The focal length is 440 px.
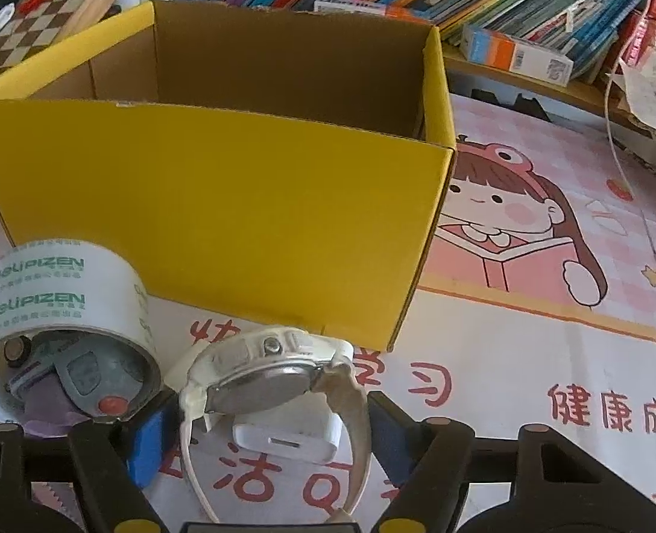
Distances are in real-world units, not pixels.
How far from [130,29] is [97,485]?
33.9 cm

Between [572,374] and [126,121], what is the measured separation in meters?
0.259

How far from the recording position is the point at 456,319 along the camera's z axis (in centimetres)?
24.8

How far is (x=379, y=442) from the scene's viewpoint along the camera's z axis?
0.113 m

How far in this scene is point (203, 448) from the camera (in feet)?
0.583

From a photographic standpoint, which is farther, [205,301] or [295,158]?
[205,301]

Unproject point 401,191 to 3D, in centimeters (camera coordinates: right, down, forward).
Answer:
(2.6, -2.6, 15.3)

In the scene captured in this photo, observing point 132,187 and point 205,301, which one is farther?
point 205,301

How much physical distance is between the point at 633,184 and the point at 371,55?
13.18 inches

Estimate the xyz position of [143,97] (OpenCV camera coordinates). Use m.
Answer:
(-0.151, -0.145, 0.339)

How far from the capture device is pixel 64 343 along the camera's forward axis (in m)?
0.149

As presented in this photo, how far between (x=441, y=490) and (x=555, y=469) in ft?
0.098

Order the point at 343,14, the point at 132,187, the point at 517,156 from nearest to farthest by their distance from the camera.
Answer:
the point at 132,187 → the point at 343,14 → the point at 517,156

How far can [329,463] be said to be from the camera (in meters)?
0.181

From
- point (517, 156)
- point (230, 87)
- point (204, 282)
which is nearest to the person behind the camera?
point (204, 282)

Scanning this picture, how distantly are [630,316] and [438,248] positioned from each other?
0.506 feet

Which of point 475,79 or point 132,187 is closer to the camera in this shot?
point 132,187

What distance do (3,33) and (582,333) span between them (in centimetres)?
69.2

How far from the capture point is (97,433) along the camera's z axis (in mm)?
80

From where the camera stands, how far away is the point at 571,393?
0.219 metres

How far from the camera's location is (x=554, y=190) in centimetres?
37.1

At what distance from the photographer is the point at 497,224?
32.0 cm

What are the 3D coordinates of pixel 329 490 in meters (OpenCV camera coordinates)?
(0.003, 0.093, 0.172)
